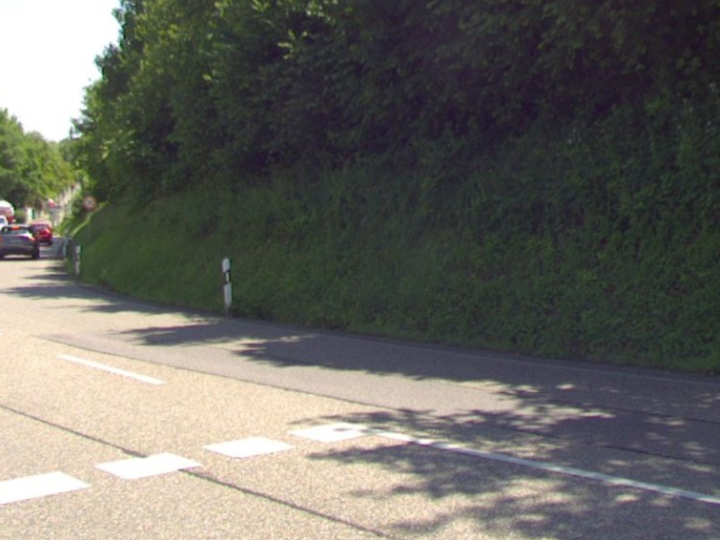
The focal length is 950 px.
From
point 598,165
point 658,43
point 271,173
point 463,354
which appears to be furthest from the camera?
point 271,173

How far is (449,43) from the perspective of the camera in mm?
16955

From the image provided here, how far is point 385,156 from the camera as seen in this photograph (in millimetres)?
18991

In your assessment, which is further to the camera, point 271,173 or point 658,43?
point 271,173

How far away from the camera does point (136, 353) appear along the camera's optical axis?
35.0 feet

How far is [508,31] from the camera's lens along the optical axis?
16.1 m

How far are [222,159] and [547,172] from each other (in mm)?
11674

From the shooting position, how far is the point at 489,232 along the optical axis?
14.9 m

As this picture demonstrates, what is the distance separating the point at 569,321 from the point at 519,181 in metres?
3.42

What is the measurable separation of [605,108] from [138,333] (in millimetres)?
7606

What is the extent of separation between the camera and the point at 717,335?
10.4m

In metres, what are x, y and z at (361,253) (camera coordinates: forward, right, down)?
(17.16, 0.05, -0.30)

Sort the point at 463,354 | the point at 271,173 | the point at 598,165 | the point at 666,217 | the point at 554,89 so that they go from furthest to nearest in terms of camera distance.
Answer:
the point at 271,173 → the point at 554,89 → the point at 598,165 → the point at 666,217 → the point at 463,354

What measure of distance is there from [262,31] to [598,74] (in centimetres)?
999

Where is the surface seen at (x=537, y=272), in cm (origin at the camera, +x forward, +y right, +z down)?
(1343, 252, 3)

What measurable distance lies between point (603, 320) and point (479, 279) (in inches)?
98.5

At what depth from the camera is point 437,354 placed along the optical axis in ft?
34.5

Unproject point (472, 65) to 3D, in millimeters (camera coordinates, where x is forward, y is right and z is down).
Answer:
(16919, 2042, -3588)

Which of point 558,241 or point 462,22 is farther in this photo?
point 462,22

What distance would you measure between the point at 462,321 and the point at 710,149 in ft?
13.3

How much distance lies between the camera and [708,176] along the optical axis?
40.2 ft

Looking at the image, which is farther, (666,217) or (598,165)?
(598,165)

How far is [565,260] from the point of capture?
526 inches
